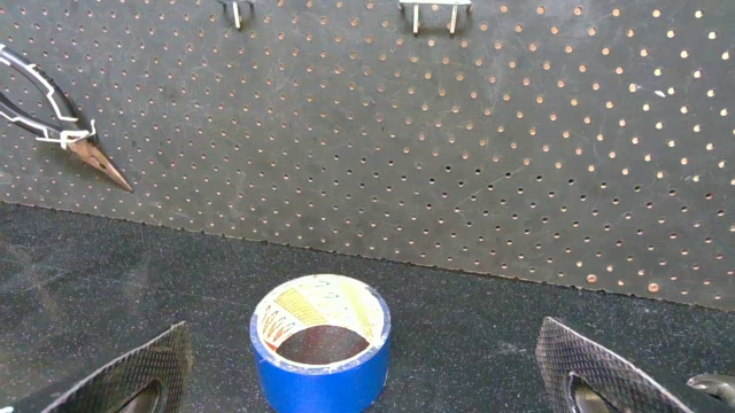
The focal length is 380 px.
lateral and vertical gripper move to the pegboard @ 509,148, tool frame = Right by 11.6 centimetres, down by 3.0 centimetres.
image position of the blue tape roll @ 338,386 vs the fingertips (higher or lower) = Lower.
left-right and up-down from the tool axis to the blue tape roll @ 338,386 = Left by 1.8 centimetres, down by 12.2 centimetres.
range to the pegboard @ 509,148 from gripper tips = 25.9 centimetres.
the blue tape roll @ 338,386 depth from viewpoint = 22.1 centimetres.
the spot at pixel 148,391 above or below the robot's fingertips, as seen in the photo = Below.
